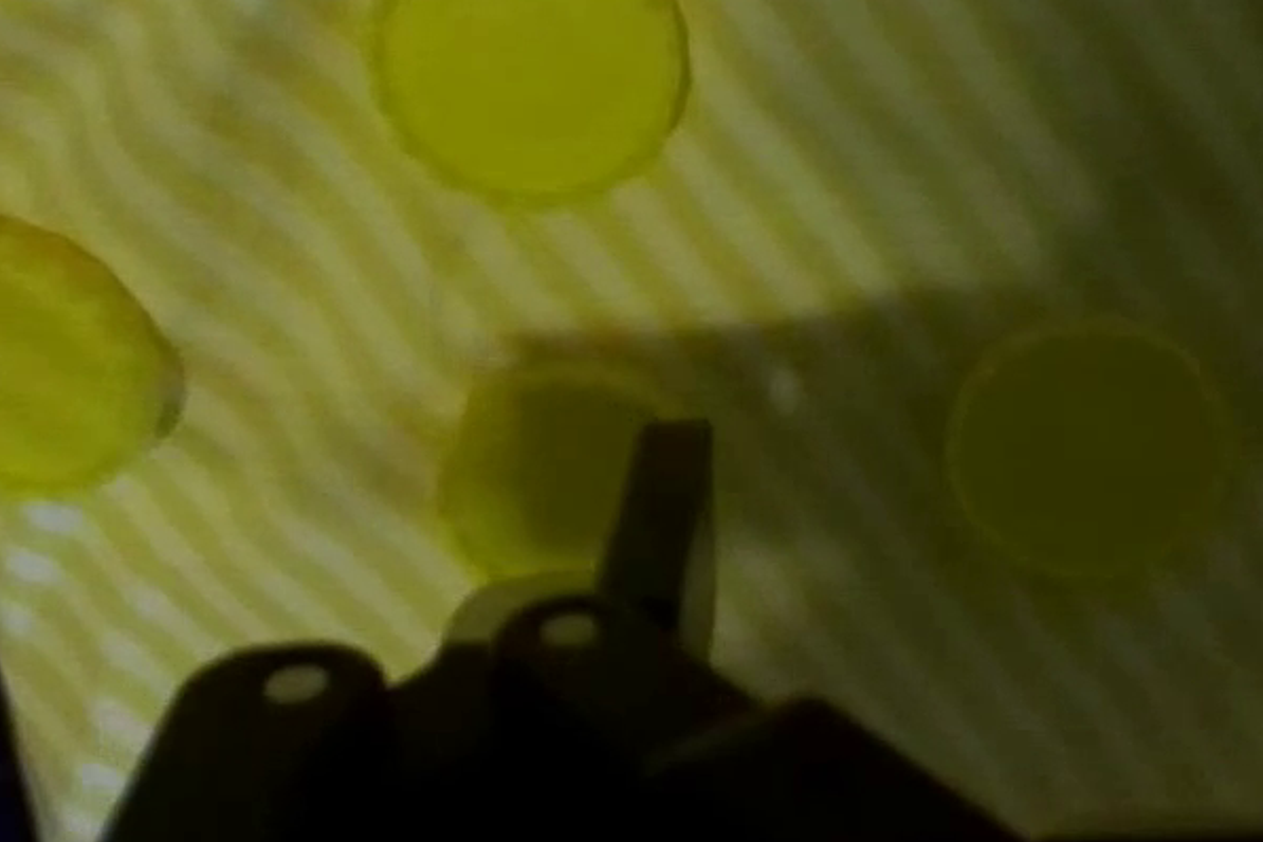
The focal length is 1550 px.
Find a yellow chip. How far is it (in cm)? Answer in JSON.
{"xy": [532, 26], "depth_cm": 15.8}
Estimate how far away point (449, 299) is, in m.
0.173
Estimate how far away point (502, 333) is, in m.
0.174
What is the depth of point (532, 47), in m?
0.159
